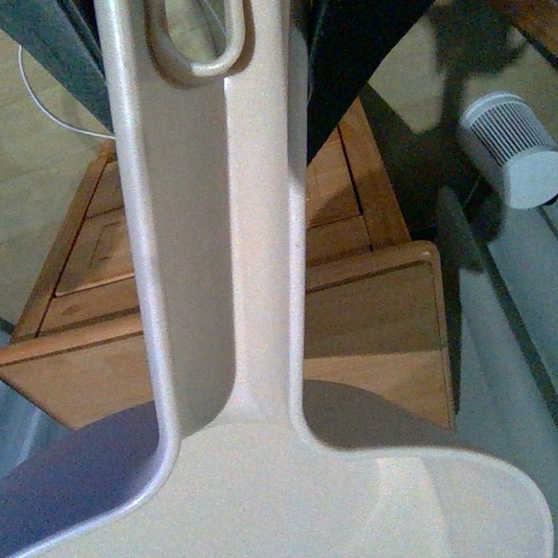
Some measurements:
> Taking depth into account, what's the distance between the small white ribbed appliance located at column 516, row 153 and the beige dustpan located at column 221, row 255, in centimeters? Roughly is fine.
77 centimeters
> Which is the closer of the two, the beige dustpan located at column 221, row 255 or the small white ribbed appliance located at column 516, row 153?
The beige dustpan
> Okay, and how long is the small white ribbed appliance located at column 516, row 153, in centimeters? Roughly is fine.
21 centimeters
